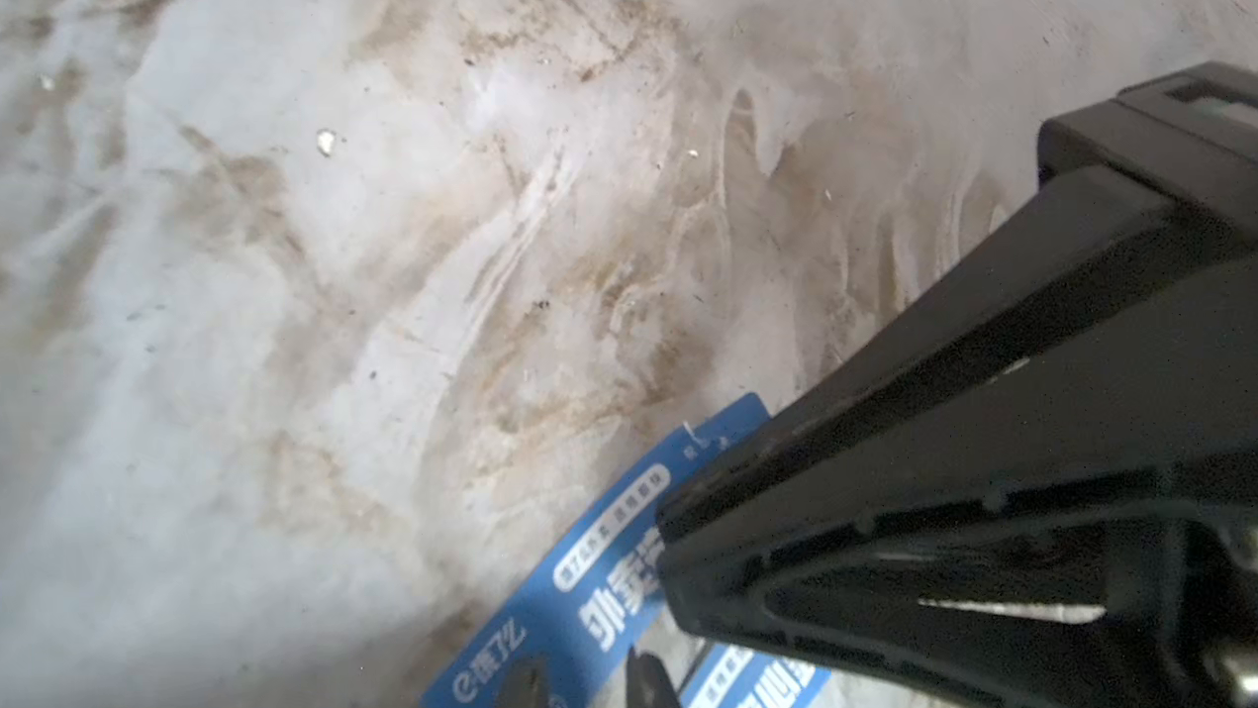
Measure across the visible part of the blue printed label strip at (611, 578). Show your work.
Physical span ≈ 2.0 cm
Opposite edges: (564, 536), (655, 617)
Apparent span = √((655 − 564)² + (617 − 536)²) = 122 px
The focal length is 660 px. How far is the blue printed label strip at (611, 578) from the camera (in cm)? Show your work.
Depth = focal length × physical span / apparent span = 660 × 2.0 / 122 = 10.8 cm
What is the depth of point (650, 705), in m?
0.08
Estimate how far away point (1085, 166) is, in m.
0.10
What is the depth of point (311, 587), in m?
0.09
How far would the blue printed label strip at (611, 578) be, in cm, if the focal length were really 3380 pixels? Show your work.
Depth = focal length × physical span / apparent span = 3380 × 2.0 / 122 = 55.4 cm
